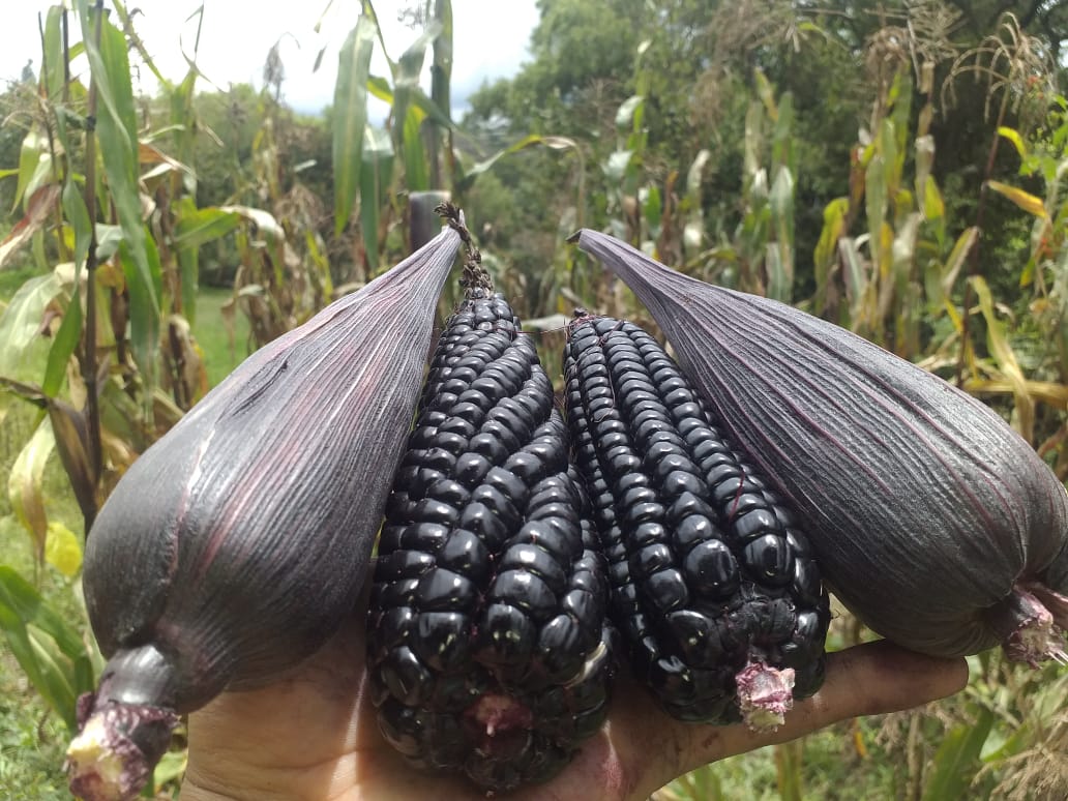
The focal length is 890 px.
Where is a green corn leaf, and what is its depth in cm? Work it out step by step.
Position in the image: (351, 117)
Edges: (339, 232), (361, 13)
Span in the image = √((361 − 339)² + (232 − 13)²) = 220 px
True span ≈ 30.7 cm
Distance = focal length × true span ÷ span in the image = 890 × 30.7 ÷ 220 = 124.2 cm
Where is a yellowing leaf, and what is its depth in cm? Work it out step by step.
Position in the image: (32, 485)
Edges: (37, 557), (42, 420)
Span in the image = √((42 − 37)² + (557 − 420)²) = 137 px
True span ≈ 16.4 cm
Distance = focal length × true span ÷ span in the image = 890 × 16.4 ÷ 137 = 106.5 cm
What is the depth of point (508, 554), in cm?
63.4
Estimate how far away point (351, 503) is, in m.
0.66
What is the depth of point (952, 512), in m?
0.67
